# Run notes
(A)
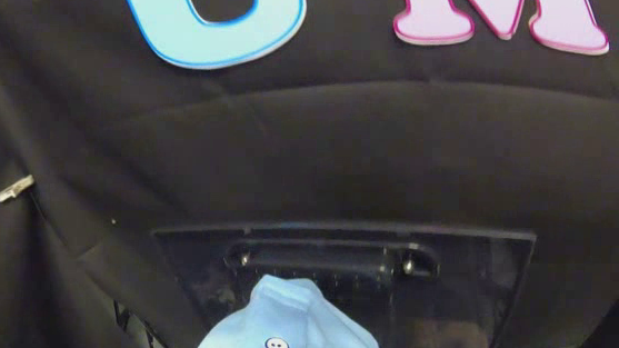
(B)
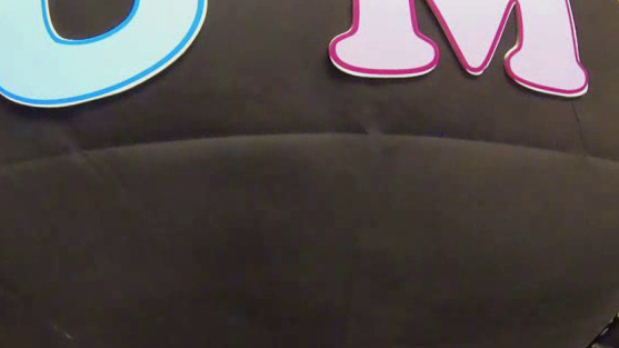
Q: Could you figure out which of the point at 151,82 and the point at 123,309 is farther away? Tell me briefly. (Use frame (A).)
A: That would be the point at 123,309.
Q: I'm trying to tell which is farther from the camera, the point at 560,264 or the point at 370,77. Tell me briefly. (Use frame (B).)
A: The point at 560,264 is the more distant one.
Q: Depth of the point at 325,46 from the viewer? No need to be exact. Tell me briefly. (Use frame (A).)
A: I'd estimate 518 millimetres.
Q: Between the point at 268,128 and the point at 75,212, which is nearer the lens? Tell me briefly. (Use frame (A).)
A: The point at 268,128.
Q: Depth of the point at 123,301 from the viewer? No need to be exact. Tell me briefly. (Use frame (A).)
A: Maybe 882 millimetres.
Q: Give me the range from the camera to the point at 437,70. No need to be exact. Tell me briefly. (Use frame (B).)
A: Depth: 365 millimetres.
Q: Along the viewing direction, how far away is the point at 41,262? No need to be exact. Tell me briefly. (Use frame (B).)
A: Maybe 381 millimetres.
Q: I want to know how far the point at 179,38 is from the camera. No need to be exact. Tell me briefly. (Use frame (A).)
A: 539 millimetres from the camera.
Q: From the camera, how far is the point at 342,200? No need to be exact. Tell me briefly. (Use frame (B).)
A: I'd say 406 millimetres.
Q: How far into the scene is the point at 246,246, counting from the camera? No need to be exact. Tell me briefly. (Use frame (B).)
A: Looks like 411 millimetres.
